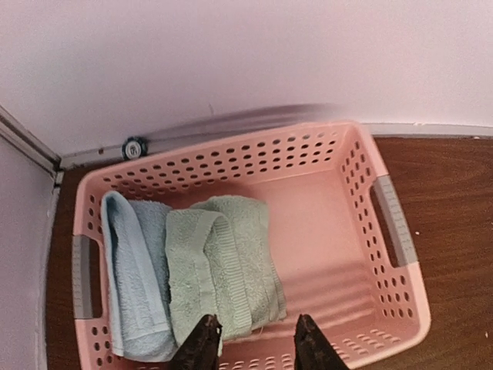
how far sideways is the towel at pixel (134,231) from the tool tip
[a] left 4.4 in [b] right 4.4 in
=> a
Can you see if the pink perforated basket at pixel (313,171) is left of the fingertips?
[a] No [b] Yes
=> a
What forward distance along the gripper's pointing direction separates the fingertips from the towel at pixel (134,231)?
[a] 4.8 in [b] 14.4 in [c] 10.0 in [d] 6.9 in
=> a
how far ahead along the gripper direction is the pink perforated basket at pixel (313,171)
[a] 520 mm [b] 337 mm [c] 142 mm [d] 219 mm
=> d
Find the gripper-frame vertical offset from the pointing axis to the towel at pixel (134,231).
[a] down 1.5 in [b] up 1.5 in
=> a
